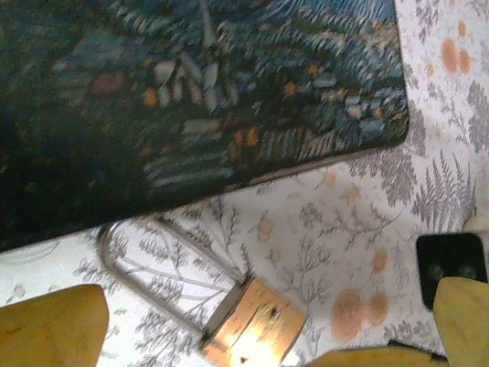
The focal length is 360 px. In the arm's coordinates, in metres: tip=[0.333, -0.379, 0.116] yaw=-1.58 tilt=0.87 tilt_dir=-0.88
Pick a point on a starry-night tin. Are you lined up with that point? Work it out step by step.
Starry-night tin: at (196, 68)
Going straight down, the gripper lands at: (130, 254)
Offset right in the picture ≈ -0.015 m, ignoring height (the point only appears right of the landing spot because of the viewpoint)
Offset up in the picture ≈ 0.062 m
Picture right, in the arm's axes = (cos(yaw), sin(yaw)) = (cos(-1.58), sin(-1.58)) = (-0.009, -1.000)
Picture up, in the arm's axes = (-sin(yaw), cos(yaw)) = (1.000, -0.009)
Move = offset right × picture right + offset up × picture up = -0.015 × (-0.009, -1.000) + 0.062 × (1.000, -0.009) = (0.062, 0.014) m
New position = tip + move = (0.333, -0.379) + (0.062, 0.014) = (0.395, -0.365) m
Distance to move = √(0.062² + 0.014²) = 0.064 m
Lined up (within 0.02 m)? 0.064 ≥ 0.02, so no
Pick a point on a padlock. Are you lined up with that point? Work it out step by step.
Padlock: at (253, 331)
Going straight down, the gripper lands at: (130, 254)
Offset right in the picture ≈ 0.012 m
Offset up in the picture ≈ -0.017 m
Picture right, in the arm's axes = (cos(yaw), sin(yaw)) = (cos(-1.58), sin(-1.58)) = (-0.009, -1.000)
Picture up, in the arm's axes = (-sin(yaw), cos(yaw)) = (1.000, -0.009)
Move = offset right × picture right + offset up × picture up = 0.012 × (-0.009, -1.000) + (-0.017) × (1.000, -0.009) = (-0.017, -0.012) m
New position = tip + move = (0.333, -0.379) + (-0.017, -0.012) = (0.316, -0.391) m
Distance to move = √((-0.017)² + (-0.012)²) = 0.021 m
Lined up (within 0.02 m)? 0.021 ≥ 0.02, so no
